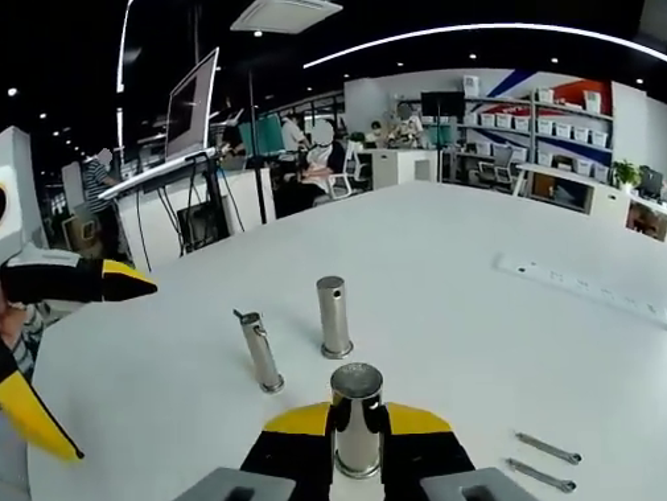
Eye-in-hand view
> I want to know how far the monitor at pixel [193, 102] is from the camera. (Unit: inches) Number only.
21.3
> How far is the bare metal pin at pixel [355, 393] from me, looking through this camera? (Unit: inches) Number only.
3.8
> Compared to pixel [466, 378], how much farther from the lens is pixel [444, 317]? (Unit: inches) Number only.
2.8
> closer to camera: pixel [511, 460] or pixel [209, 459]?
pixel [511, 460]
